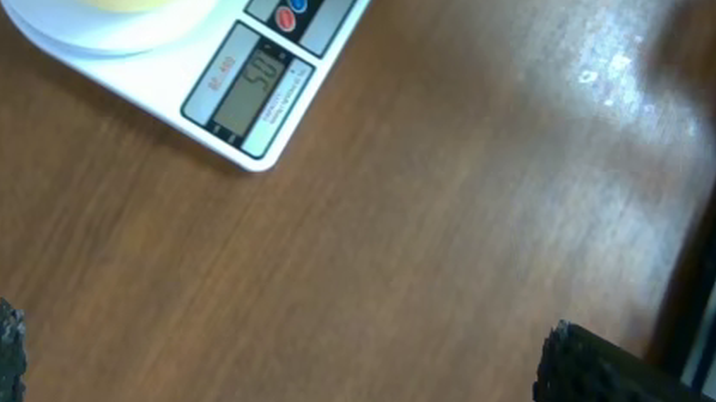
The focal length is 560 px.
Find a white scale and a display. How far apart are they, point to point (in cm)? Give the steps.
White scale: at (218, 59), depth ≈ 32.9 cm
Display: at (253, 85), depth ≈ 33.0 cm
Difference across the image ≈ 2.5 cm
Depth difference = 33.0 − 32.9 = 0.1 cm
Straight-line distance = √(difference across the image² + depth difference²) = √(2.5² + 0.1²) = 2.5 cm
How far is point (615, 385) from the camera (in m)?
0.08
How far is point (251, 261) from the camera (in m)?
0.33
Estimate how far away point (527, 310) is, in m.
0.33
